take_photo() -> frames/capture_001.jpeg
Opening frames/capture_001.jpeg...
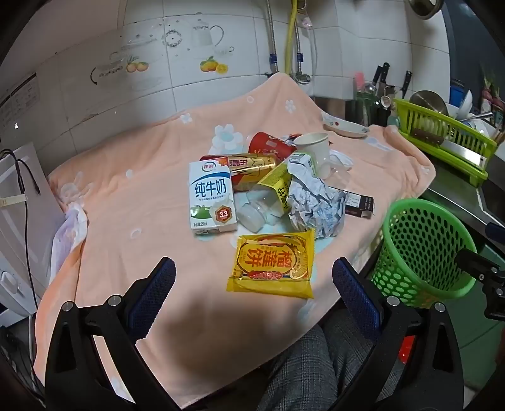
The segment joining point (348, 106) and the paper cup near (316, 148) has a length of 0.572 m.
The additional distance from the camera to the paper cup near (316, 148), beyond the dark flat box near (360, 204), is 0.049 m.
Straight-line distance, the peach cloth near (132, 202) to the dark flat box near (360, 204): 0.453 m.
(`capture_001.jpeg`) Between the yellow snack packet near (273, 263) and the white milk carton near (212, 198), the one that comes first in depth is the yellow snack packet.
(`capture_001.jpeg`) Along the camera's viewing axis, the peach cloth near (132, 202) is 0.377 m out.
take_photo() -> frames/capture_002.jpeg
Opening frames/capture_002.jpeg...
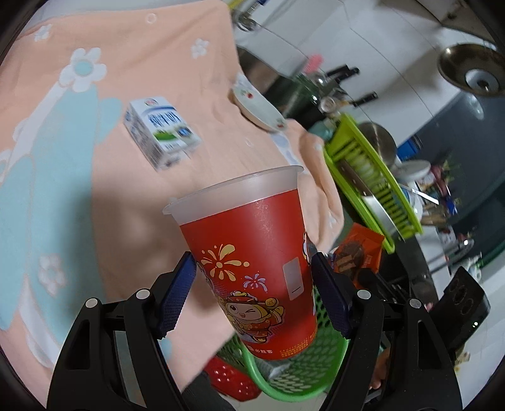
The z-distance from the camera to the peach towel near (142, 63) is 0.262 m.
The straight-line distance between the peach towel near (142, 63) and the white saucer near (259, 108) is 0.346 m.
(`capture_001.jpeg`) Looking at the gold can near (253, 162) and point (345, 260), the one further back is the gold can near (253, 162).
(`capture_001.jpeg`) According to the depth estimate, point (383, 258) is 0.316 m from the camera.
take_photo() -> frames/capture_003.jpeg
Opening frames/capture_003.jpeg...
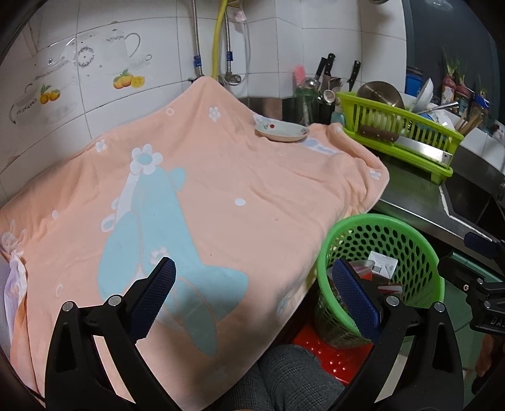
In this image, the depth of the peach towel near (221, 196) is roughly 0.368 m.
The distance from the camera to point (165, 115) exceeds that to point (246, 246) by 0.228 m.
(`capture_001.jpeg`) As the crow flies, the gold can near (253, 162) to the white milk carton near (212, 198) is 0.108 m.
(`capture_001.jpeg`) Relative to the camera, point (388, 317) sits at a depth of 0.055 m.
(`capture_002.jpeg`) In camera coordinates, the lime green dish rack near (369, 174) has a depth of 0.444 m.
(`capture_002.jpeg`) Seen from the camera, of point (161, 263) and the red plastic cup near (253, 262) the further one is point (161, 263).
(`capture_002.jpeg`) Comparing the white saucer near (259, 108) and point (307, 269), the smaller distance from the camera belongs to point (307, 269).
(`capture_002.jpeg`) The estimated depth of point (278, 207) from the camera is 0.085 m.
